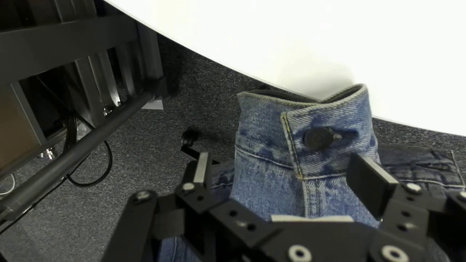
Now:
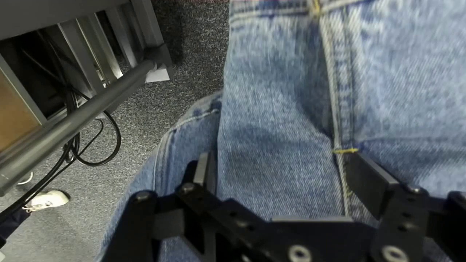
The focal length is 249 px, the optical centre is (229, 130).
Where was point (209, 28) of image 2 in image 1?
[206, 69]
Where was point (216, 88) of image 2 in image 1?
[204, 120]
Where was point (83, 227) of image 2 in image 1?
[43, 238]
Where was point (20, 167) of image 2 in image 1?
[32, 193]
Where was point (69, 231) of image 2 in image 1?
[25, 241]
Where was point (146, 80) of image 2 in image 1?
[141, 108]
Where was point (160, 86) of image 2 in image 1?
[152, 112]
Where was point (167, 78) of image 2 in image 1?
[161, 107]
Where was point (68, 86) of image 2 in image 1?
[73, 113]
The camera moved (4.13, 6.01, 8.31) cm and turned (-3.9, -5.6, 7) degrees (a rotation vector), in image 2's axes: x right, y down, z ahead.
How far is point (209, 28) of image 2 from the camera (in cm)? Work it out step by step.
Same point in image 1: (206, 69)
Lens distortion: small
With the camera's turn undone = (206, 69) rotated by (3.9, 5.6, -7) degrees = (222, 53)
Parallax in y = 53 - 28 = 25 px
Pixels from centre = 53 - 130 = -77 px
Depth = (focal length × move down - pixels from centre × move ahead) / parallax = (249 × 6.01 - (-77) × 8.31) / 25 = (1496.49 - (-639.87)) / 25 = 2136.36 / 25 = 85.5 cm
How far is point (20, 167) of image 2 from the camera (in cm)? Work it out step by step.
Same point in image 1: (32, 193)
Lens distortion: small
With the camera's turn undone = (32, 193) rotated by (3.9, 5.6, -7) degrees = (79, 192)
Parallax in x = 79 - 20 = 59 px
Pixels from centre = 79 - 229 = -150 px
Depth = (focal length × move right - pixels from centre × move ahead) / parallax = (249 × 4.13 - (-150) × 8.31) / 59 = (1028.37 - (-1246.5)) / 59 = 2274.87 / 59 = 38.6 cm
